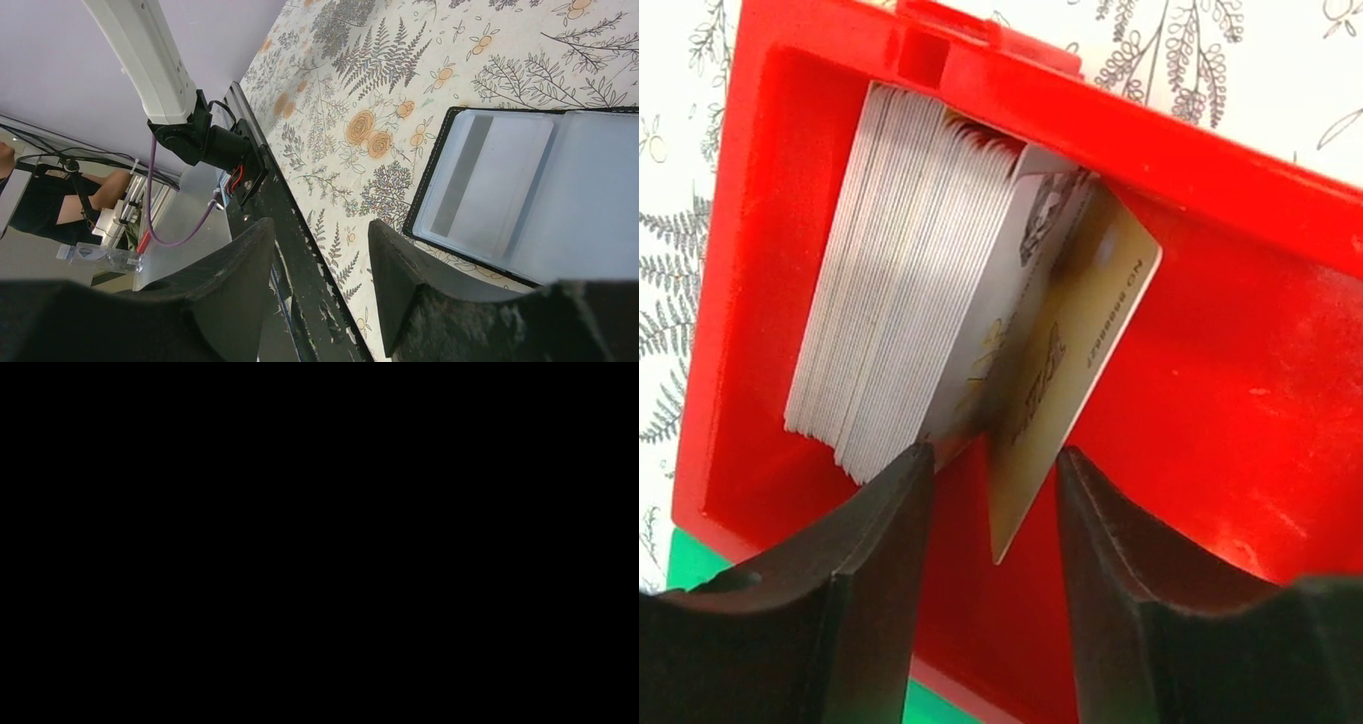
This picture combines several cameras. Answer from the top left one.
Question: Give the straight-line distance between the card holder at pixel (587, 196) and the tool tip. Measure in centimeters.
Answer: approximately 13.6 centimeters

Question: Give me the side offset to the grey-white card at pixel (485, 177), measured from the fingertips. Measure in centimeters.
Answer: 10.5 centimeters to the right

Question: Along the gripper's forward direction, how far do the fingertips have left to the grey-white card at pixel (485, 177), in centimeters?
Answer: approximately 5.4 centimeters

